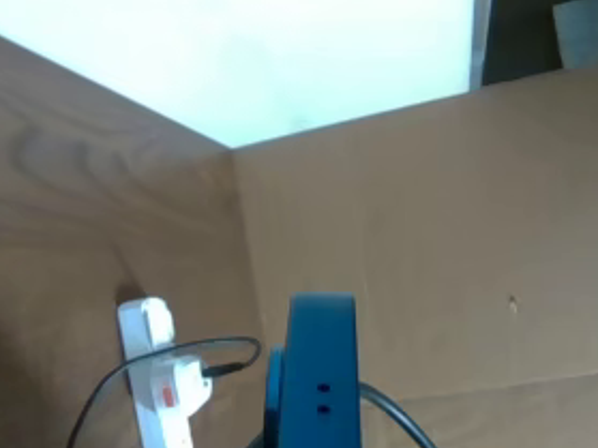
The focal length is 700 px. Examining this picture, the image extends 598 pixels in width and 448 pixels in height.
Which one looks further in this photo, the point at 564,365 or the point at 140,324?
the point at 564,365

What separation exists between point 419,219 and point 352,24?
385 millimetres

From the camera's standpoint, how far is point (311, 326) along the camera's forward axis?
0.325ft

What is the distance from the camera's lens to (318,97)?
878 millimetres

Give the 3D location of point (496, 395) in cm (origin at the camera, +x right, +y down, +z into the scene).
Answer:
(26.9, 23.4, 93.1)

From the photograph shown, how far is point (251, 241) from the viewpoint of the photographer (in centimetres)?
104.1

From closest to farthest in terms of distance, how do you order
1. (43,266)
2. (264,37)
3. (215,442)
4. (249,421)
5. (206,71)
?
(43,266), (264,37), (206,71), (215,442), (249,421)

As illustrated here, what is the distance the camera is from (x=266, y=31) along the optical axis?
63.3 cm

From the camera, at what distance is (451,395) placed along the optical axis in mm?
948

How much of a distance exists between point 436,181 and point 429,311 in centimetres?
18.1

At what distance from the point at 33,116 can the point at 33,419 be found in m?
0.23

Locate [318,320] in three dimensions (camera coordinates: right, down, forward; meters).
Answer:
(0.003, 0.014, 0.100)

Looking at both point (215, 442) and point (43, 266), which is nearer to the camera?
point (43, 266)

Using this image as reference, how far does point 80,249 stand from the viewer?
0.58m

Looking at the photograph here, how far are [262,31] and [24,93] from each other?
20.9 centimetres

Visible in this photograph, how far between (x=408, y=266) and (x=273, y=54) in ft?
1.32

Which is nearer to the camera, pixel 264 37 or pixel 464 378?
pixel 264 37

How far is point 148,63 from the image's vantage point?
656 millimetres

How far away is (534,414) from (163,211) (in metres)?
0.56

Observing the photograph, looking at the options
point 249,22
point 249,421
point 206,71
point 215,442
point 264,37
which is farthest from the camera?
point 249,421

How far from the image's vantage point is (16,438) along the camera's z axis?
443mm

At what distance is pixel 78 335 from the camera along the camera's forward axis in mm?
546

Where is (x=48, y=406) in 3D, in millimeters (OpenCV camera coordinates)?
(-178, 130, 487)
